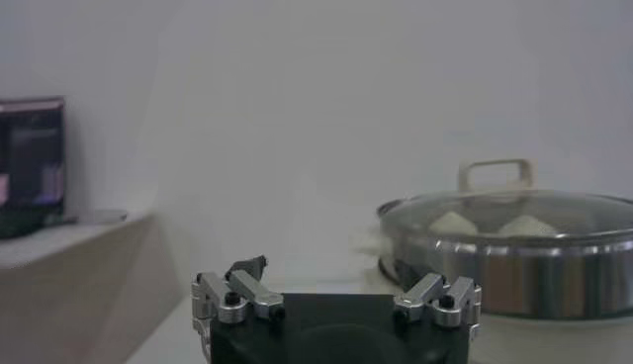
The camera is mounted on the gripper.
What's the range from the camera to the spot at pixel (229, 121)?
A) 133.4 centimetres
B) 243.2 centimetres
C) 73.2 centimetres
C
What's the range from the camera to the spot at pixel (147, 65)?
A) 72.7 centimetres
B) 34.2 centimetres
A
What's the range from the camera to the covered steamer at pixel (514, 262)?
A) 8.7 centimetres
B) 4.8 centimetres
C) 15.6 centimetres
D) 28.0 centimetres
D
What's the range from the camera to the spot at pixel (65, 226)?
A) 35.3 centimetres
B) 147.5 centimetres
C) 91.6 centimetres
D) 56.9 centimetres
D
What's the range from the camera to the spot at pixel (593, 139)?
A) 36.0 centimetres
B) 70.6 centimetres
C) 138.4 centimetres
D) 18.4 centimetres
B
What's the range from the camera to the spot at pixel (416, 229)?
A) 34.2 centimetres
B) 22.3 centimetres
A
